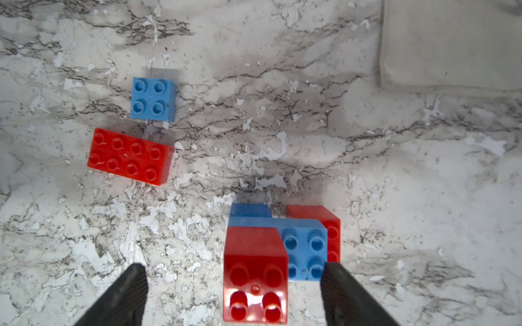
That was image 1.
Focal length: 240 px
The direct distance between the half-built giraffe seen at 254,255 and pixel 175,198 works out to 12 cm.
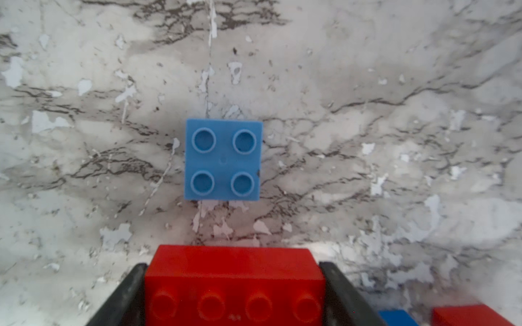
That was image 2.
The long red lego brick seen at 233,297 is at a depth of 8 cm.
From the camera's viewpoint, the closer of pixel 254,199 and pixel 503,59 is pixel 254,199.
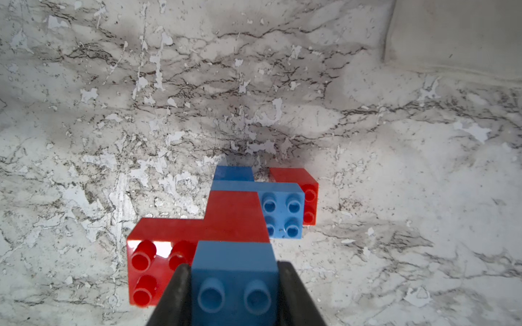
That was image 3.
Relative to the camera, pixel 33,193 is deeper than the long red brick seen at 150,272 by 10 cm.
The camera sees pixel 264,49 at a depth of 20 cm.
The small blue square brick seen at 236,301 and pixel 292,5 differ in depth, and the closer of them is the small blue square brick seen at 236,301.
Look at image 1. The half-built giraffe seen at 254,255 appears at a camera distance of 12 cm.
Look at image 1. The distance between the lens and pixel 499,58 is 22 cm.
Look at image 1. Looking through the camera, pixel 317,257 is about 17 cm away.
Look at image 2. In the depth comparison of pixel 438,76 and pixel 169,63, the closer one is pixel 169,63.
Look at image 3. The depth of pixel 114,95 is 19 cm.
